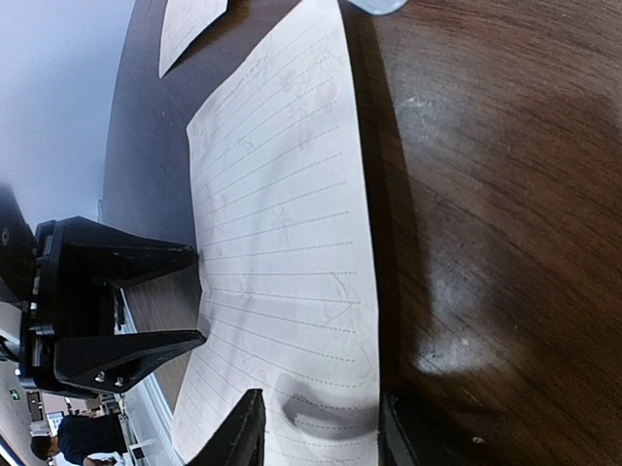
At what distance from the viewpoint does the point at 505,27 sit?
0.195 ft

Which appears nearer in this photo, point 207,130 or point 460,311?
point 460,311

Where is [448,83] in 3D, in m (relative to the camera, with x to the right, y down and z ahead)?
(0.034, -0.037, 0.073)

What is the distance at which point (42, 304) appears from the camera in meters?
0.129

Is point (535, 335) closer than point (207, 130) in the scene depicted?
Yes

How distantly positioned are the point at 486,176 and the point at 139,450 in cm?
88.9

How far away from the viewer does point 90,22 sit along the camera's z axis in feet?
1.353

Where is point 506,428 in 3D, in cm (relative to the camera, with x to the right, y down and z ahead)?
(4.9, 5.1, 6.4)

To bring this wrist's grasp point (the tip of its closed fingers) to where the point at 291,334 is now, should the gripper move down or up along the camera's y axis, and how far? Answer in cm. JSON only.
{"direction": "up", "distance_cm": 1.8}

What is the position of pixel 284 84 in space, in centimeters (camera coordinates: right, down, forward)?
(-1.2, -5.6, 11.8)

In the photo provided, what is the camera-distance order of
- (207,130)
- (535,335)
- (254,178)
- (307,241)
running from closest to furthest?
(535,335) < (307,241) < (254,178) < (207,130)

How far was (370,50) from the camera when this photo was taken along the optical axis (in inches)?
3.53

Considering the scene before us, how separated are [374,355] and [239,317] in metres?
0.079

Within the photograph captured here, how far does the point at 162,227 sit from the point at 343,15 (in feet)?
0.680

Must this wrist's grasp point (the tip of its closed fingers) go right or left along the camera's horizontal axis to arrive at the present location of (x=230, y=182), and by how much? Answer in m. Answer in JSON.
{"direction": "left", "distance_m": 0.042}

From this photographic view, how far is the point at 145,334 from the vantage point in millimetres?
144

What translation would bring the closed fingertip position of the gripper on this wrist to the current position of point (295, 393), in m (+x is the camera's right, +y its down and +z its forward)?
(-0.008, 0.001, 0.012)

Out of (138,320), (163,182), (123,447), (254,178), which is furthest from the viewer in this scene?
(123,447)

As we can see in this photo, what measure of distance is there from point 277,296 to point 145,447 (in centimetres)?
68.6

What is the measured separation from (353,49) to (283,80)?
34 mm

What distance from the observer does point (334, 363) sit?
9.4cm

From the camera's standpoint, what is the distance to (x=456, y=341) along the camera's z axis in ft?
0.250

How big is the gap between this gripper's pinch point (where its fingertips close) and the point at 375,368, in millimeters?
22

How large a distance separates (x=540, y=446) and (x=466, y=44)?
103 mm

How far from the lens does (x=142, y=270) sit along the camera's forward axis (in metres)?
0.189

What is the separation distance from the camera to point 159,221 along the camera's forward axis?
24.5 centimetres

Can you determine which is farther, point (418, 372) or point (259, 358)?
point (259, 358)
